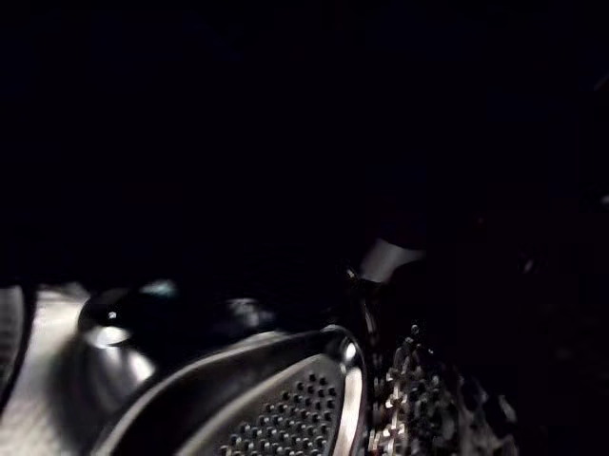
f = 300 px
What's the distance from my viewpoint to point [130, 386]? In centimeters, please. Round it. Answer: 8 centimeters
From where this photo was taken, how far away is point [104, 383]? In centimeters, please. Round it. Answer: 8 centimeters
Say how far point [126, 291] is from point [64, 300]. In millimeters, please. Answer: 17 millimeters
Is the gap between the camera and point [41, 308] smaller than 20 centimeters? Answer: yes
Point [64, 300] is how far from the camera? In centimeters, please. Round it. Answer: 9 centimeters
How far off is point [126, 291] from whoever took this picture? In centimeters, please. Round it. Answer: 9 centimeters
